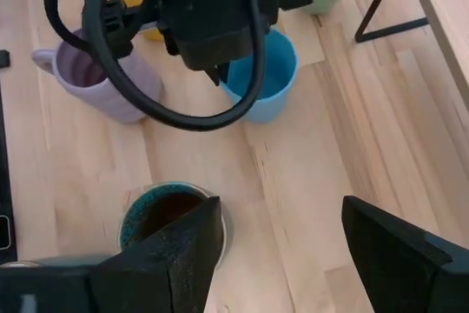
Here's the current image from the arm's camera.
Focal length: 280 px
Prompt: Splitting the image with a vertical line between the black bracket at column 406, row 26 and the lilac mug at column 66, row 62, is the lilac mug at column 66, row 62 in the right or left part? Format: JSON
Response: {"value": "left"}

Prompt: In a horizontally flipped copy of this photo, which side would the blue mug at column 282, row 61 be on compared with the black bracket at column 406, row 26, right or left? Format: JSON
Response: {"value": "right"}

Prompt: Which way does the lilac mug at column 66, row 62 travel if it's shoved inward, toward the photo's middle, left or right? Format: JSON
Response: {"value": "right"}

